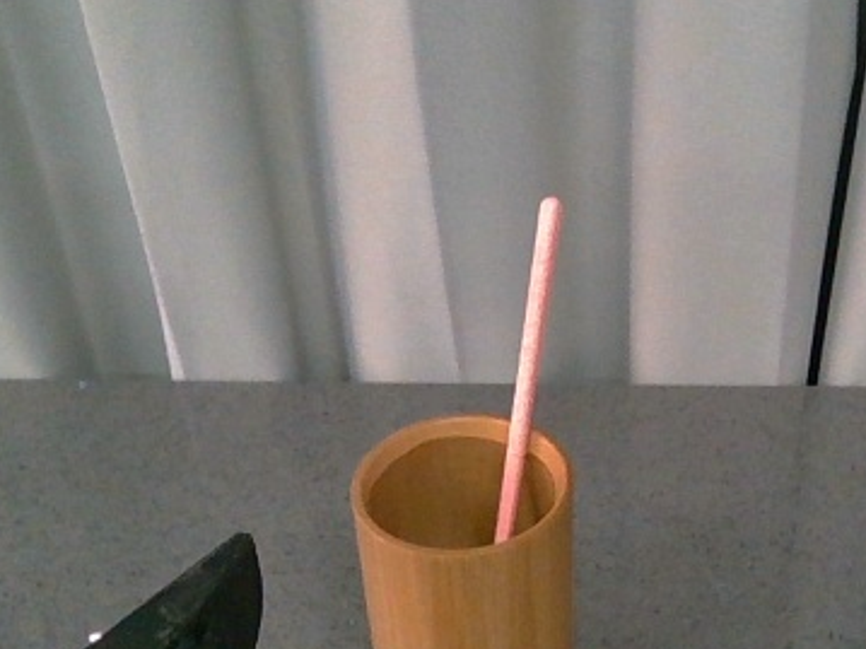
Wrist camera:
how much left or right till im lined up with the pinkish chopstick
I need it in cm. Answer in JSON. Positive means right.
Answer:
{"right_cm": -1.9}
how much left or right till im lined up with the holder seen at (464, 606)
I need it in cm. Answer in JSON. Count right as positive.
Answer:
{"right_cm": -4.1}
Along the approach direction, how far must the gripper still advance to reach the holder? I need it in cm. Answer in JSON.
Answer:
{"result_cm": 16.5}
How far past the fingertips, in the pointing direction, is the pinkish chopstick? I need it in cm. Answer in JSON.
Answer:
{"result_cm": 24.1}
